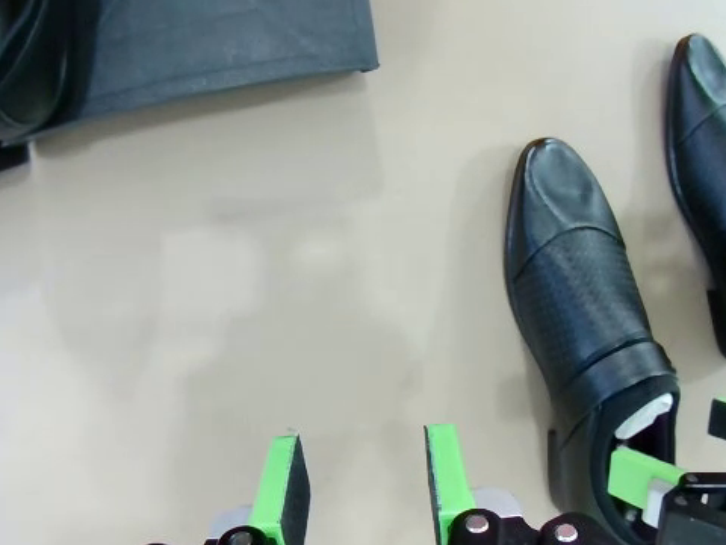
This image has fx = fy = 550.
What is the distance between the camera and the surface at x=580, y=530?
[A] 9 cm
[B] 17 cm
A
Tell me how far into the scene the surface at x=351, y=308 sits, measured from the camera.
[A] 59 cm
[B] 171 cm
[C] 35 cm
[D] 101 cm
C
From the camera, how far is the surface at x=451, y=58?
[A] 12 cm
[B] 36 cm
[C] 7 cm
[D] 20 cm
B
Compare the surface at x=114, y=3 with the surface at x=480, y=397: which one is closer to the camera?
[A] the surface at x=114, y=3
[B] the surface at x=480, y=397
A
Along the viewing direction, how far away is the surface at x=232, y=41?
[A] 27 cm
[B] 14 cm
A
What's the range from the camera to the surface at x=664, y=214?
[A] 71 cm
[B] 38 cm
B
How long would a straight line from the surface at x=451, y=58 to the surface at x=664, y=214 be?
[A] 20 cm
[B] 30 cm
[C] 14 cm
A
